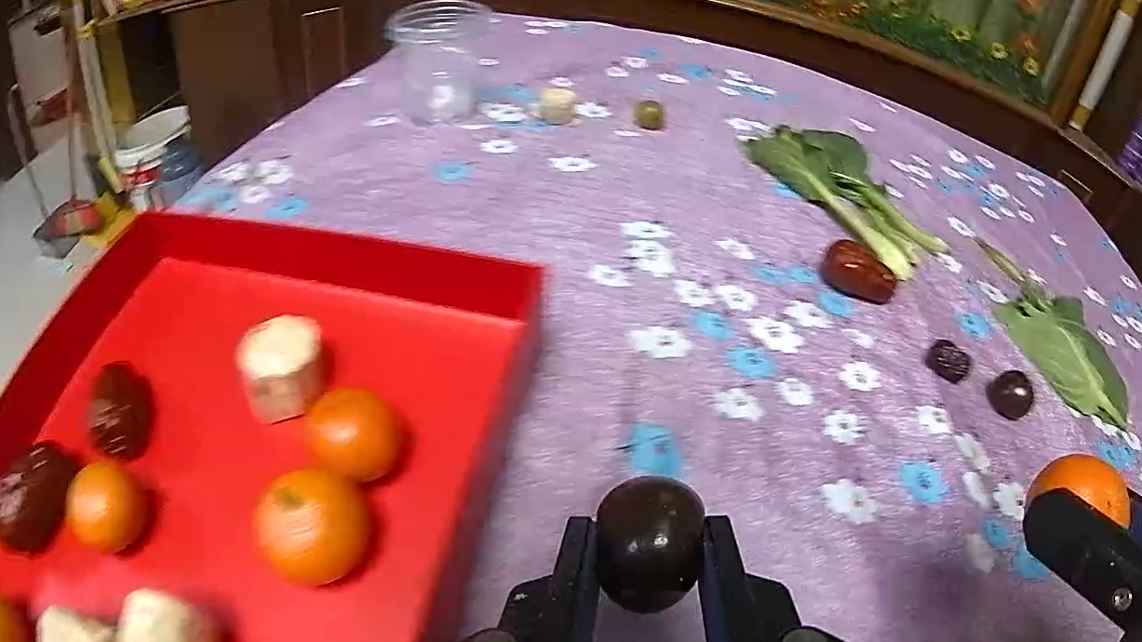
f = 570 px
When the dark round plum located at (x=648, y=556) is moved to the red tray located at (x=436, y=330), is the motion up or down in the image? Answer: Up.
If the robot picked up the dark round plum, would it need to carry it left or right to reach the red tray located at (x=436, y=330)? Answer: Left.
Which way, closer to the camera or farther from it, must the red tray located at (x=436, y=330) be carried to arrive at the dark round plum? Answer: Closer.
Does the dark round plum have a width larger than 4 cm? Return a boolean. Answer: False
